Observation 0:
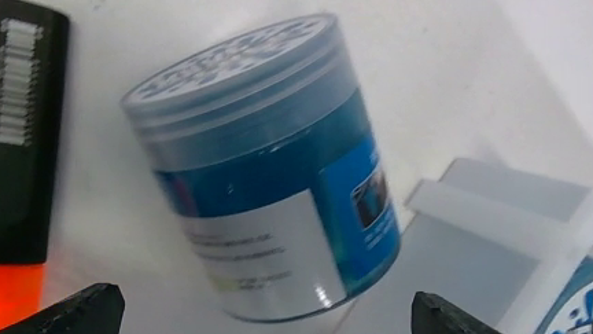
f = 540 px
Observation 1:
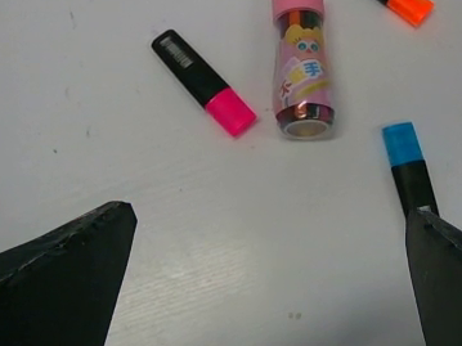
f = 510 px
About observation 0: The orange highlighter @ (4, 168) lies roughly 80 mm from the fingertips.
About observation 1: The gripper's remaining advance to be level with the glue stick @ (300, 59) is 214 mm.
